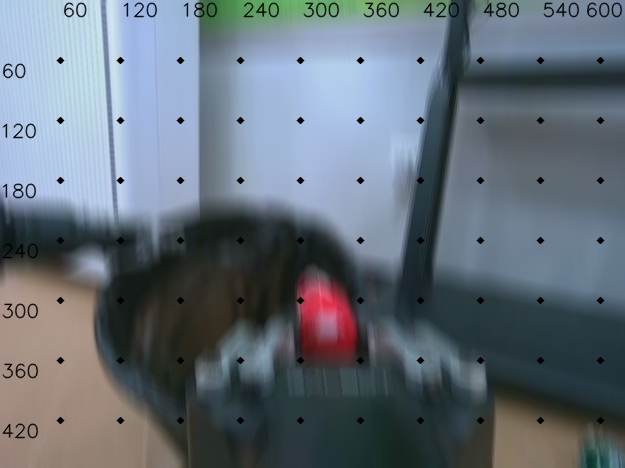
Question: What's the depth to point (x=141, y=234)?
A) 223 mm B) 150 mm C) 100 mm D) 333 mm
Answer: D

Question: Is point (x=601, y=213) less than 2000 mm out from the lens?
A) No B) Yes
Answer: B

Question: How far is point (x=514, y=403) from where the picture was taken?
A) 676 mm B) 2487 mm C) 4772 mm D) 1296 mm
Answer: A

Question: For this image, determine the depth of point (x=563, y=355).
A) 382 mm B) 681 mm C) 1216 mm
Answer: B

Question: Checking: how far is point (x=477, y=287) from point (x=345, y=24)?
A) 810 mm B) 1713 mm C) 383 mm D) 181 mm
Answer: A

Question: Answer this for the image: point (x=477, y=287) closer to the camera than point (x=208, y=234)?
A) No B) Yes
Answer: A

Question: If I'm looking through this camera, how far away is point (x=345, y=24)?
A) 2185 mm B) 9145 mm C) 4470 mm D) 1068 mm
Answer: D

